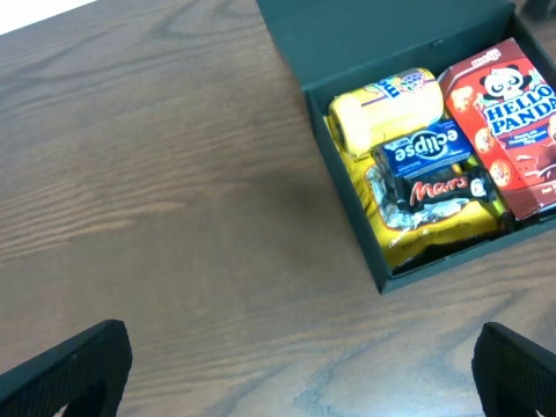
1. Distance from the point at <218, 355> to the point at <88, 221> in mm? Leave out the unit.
210
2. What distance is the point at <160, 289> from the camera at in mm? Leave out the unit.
384
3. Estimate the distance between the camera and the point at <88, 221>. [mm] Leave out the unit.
427
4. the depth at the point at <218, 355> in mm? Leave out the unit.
352
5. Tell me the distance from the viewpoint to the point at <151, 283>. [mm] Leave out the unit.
389
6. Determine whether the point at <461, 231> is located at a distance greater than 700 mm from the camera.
Nope
